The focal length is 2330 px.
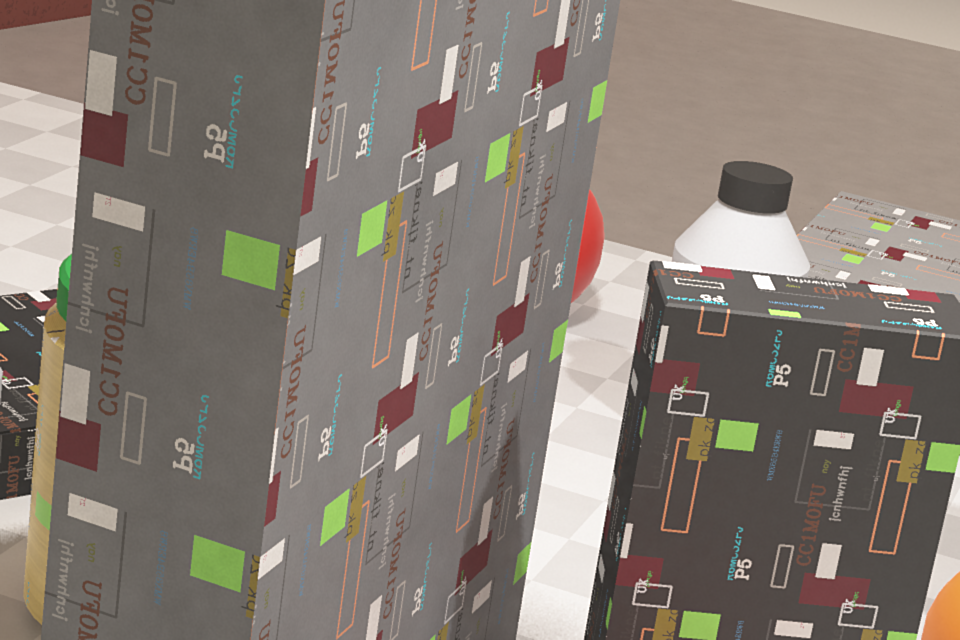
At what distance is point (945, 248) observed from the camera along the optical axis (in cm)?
113.0

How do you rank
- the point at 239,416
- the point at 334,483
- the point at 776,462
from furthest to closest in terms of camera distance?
the point at 776,462, the point at 334,483, the point at 239,416

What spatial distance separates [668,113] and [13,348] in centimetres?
362.3

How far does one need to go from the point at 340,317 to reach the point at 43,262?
0.554 metres

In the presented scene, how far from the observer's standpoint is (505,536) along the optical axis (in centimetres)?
76.2

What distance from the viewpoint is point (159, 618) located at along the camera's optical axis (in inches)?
23.47

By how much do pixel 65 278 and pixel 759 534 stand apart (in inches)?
9.37

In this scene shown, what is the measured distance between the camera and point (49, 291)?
100.2 centimetres

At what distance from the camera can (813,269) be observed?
42.25 inches

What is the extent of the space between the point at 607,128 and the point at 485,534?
3631mm

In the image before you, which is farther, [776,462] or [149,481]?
[776,462]

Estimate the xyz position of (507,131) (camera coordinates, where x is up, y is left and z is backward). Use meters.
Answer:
(0.053, -0.008, -0.661)

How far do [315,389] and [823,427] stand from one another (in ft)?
0.559

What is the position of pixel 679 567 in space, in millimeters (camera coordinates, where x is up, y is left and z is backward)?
(-73, -59, -691)

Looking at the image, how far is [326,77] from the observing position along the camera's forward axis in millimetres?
539

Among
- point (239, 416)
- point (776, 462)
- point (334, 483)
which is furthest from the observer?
point (776, 462)

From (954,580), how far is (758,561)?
0.134 metres

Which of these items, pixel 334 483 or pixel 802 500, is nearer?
pixel 334 483

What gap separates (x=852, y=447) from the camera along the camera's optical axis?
0.680m

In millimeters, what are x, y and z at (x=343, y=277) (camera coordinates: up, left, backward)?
(11, 34, -580)

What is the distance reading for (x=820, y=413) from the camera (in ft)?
2.216

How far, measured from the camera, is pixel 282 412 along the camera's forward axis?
1.860 feet
